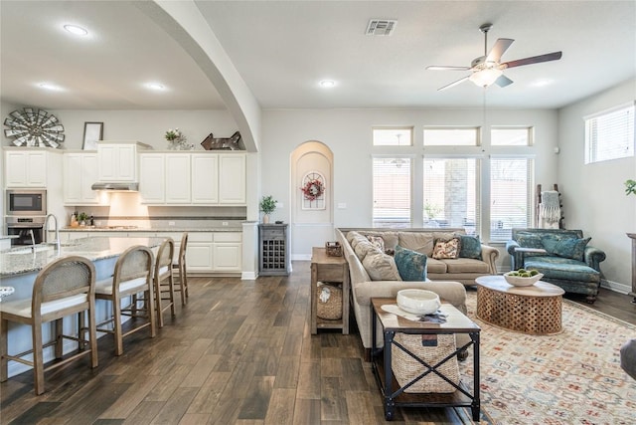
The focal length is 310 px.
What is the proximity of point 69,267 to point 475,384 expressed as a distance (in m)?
3.01

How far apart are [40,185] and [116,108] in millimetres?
1967

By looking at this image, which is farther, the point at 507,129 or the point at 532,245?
the point at 507,129

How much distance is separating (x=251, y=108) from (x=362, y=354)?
4.32m

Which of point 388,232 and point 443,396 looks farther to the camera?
point 388,232

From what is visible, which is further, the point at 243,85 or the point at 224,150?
the point at 224,150

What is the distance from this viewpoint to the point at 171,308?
390 cm

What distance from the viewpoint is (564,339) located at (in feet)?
10.2

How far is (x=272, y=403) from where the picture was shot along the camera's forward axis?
2.11 meters

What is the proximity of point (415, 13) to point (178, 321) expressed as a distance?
420 cm

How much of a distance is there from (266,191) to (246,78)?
228 centimetres

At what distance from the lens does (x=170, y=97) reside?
214 inches

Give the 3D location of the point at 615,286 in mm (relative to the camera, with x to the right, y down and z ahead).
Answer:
(4818, 1191, 4973)

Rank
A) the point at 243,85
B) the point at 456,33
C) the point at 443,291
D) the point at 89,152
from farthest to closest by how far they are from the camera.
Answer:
the point at 89,152 > the point at 243,85 > the point at 456,33 > the point at 443,291

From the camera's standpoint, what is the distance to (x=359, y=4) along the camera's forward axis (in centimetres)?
292

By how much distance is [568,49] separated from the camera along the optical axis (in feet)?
12.4

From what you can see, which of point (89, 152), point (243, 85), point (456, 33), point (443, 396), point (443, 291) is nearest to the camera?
point (443, 396)

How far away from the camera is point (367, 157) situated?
20.6 feet

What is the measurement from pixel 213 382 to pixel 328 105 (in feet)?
16.6

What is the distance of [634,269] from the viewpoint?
437 centimetres

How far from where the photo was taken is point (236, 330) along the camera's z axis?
11.0ft

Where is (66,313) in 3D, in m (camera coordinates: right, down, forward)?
(-1.95, 0.78, 2.38)

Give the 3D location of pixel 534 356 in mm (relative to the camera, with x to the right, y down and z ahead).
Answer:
(1956, 1304, 2779)
